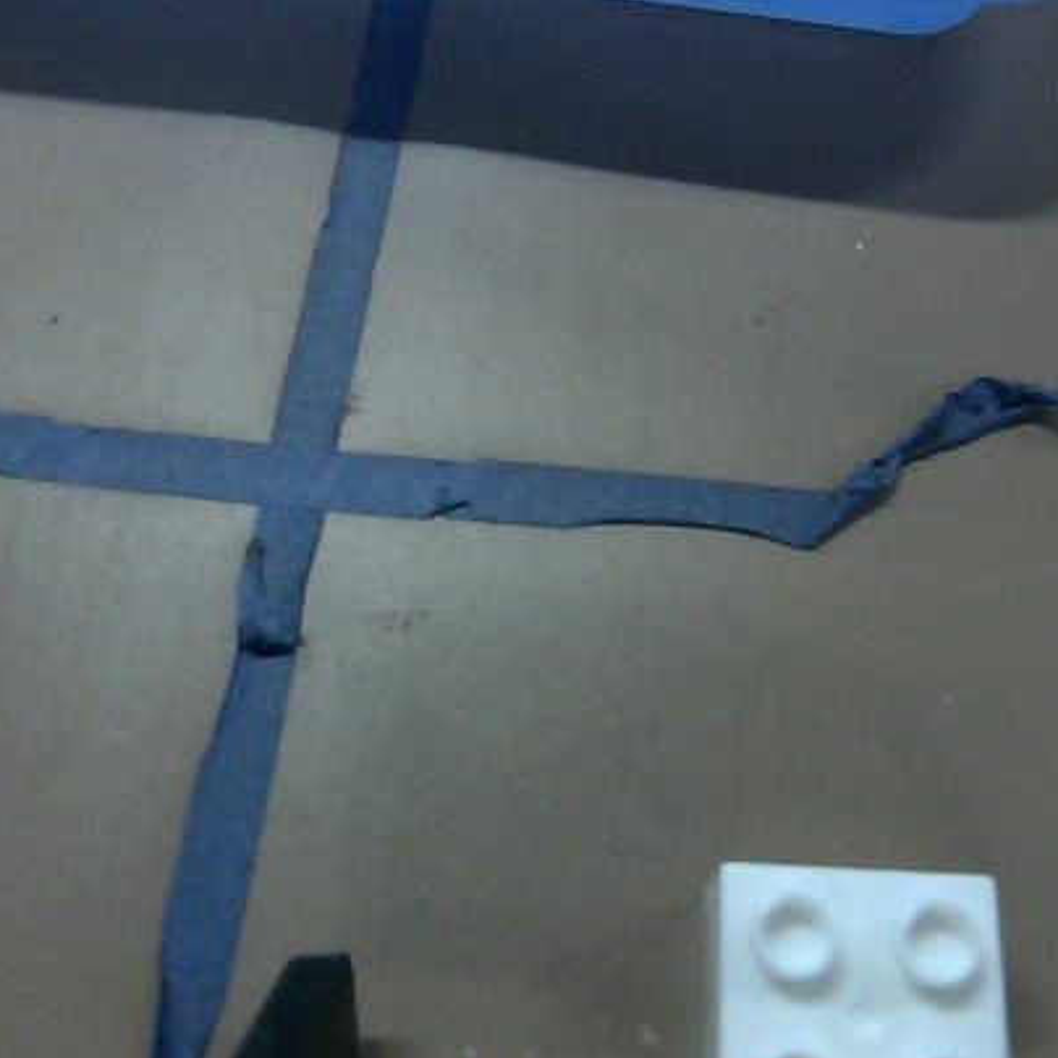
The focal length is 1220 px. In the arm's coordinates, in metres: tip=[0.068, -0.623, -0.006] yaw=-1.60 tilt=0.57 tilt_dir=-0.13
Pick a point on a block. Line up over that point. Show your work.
Block: at (860, 1001)
Where the gripper would land: (718, 980)
Error right in the picture ≈ 0.012 m
Error up in the picture ≈ -0.006 m
Picture right, in the arm's axes = (cos(yaw), sin(yaw)) = (cos(-1.60), sin(-1.60)) = (-0.029, -1.000)
Picture up, in the arm's axes = (-sin(yaw), cos(yaw)) = (1.000, -0.029)
Move = error right × picture right + error up × picture up = 0.012 × (-0.029, -1.000) + (-0.006) × (1.000, -0.029) = (-0.006, -0.012) m
Target = tip + move = (0.068, -0.623) + (-0.006, -0.012) = (0.062, -0.635) m
Length of the move = √((-0.006)² + (-0.012)²) = 0.013 m
Lined up before the move (within 0.02 m)? 0.013 < 0.02, so yes
